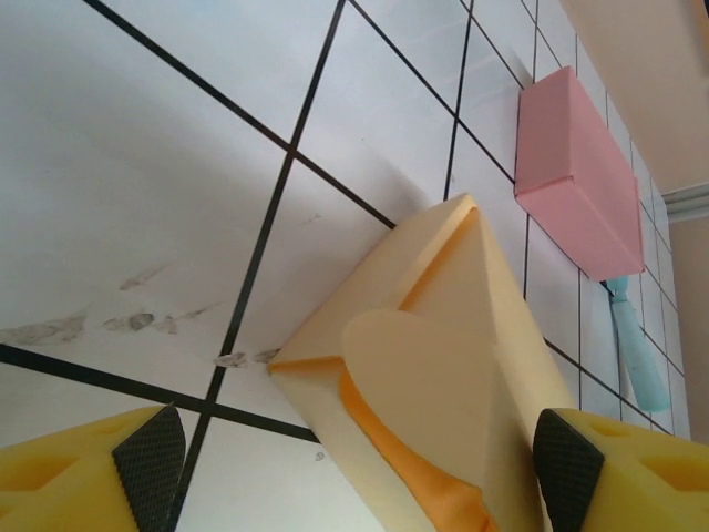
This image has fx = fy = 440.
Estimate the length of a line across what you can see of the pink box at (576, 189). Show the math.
Actual span ≈ 17.6 cm
Opposite edges: (524, 91), (622, 275)
Span in pixels = √((622 - 524)² + (275 - 91)²) = 208 px
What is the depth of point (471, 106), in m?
0.289
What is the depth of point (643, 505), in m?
0.060
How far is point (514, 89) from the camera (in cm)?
34.9
